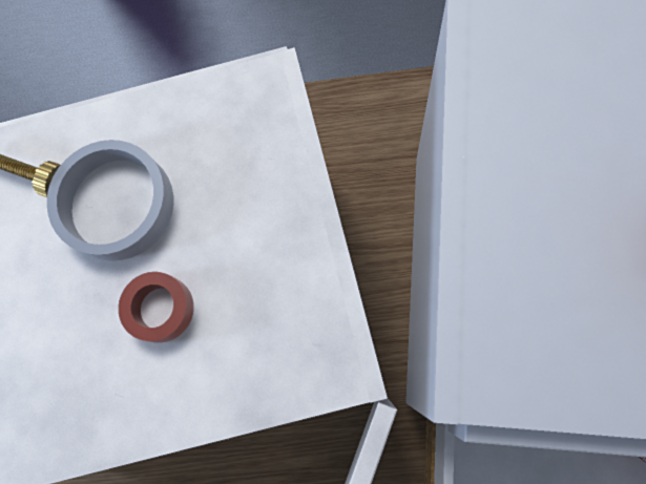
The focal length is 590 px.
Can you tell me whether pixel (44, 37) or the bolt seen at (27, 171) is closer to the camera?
the bolt seen at (27, 171)
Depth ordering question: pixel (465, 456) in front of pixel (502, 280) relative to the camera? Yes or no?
no
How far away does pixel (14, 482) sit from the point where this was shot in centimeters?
about 43.4 cm
